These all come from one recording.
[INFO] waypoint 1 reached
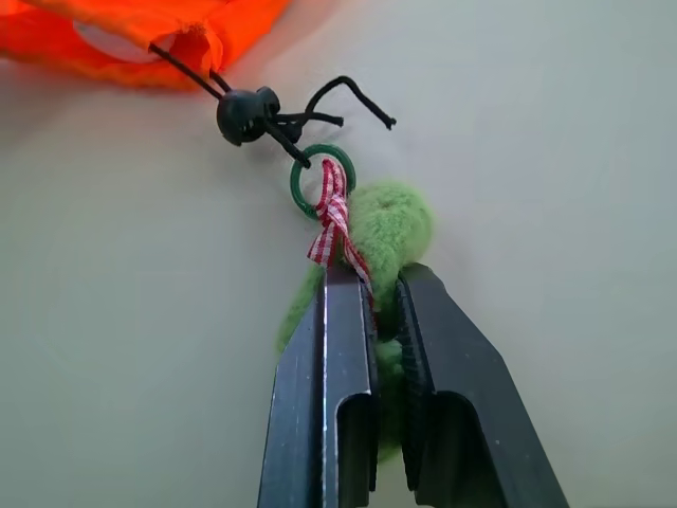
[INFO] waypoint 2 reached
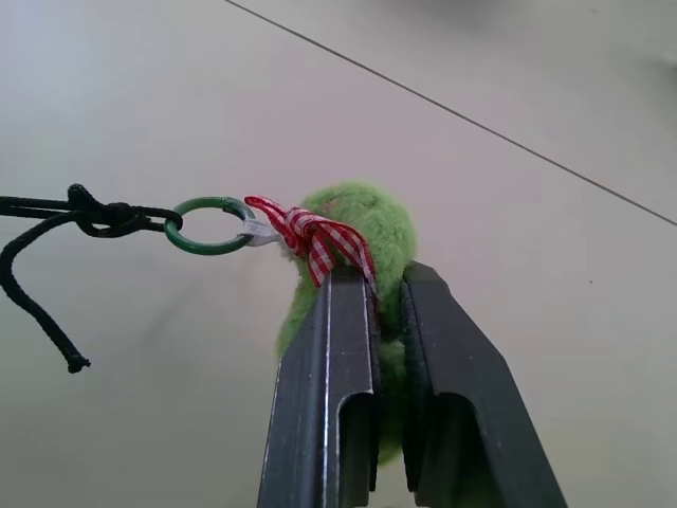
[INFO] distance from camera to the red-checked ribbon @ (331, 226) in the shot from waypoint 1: 9.3 centimetres.
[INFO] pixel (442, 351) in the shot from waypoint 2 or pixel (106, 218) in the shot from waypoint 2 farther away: Pixel (106, 218) in the shot from waypoint 2.
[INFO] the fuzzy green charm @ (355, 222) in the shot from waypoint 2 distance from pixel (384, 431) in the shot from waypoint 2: 4.3 centimetres.
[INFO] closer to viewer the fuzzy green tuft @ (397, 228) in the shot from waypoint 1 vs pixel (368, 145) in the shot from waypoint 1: The fuzzy green tuft @ (397, 228) in the shot from waypoint 1.
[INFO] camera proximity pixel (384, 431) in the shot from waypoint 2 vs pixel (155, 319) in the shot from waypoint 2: Pixel (384, 431) in the shot from waypoint 2.
